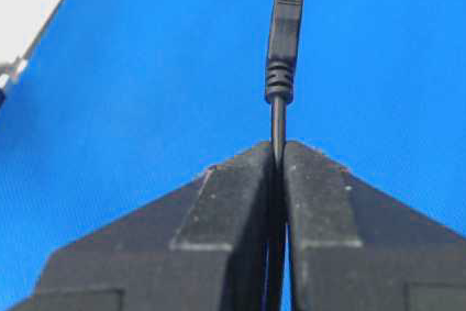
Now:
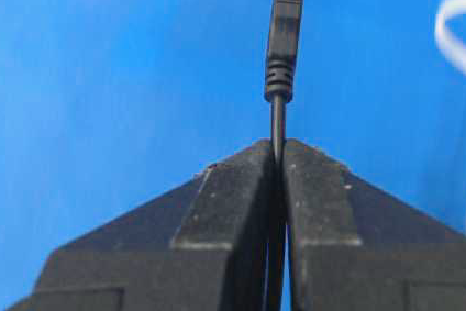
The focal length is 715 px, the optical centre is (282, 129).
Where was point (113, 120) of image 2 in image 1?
out of view
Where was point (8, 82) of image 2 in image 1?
out of view
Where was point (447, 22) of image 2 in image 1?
out of view
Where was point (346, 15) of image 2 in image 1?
out of view
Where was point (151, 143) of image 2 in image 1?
out of view
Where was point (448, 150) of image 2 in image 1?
out of view
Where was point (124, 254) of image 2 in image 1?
on the gripper
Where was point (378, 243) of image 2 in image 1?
on the gripper
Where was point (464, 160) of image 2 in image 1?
out of view
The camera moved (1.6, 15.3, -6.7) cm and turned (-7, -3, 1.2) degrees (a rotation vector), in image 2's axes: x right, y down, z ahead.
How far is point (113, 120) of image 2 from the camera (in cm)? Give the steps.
Same point in image 1: out of view, so can't triangulate
Depth by eye ~ 26.1 cm
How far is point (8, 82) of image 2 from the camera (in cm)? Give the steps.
Same point in image 1: out of view, so can't triangulate
Depth by eye ~ 27.1 cm
